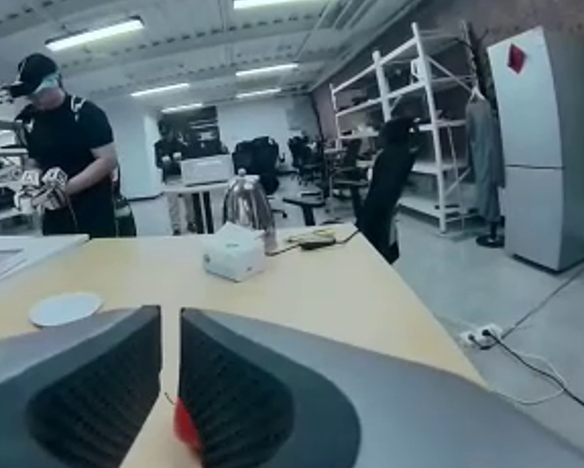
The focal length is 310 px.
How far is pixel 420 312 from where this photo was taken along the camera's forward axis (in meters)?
0.541

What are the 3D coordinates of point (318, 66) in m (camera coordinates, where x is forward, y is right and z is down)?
(4.822, 0.588, -2.732)

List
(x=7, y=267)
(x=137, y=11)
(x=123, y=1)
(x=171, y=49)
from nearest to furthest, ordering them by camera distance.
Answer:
(x=7, y=267), (x=123, y=1), (x=137, y=11), (x=171, y=49)

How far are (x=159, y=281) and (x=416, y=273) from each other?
2136 millimetres

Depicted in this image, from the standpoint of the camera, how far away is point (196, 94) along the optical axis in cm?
474.3

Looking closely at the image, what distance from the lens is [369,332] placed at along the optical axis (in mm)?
505

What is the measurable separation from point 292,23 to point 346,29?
0.855m

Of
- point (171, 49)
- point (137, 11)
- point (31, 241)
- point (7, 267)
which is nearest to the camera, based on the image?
point (7, 267)

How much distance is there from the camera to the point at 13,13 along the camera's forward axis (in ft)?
5.482

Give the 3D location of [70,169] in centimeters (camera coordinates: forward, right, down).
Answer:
(117.0, -102.9, -26.9)

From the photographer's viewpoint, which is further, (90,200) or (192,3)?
(192,3)

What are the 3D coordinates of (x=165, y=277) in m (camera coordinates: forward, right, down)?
(0.732, -0.303, 0.119)

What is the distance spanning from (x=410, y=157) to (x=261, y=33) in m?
3.503

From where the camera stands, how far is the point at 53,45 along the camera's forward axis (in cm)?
214.8

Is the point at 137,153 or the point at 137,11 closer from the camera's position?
the point at 137,11

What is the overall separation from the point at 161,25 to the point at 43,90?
3.047m

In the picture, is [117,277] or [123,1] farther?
[123,1]

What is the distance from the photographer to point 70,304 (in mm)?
550

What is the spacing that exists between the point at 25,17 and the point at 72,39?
0.592m

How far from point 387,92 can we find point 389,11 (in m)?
1.200

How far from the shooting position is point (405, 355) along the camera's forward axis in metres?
0.446

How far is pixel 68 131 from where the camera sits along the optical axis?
1088mm

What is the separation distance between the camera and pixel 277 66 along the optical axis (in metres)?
4.683
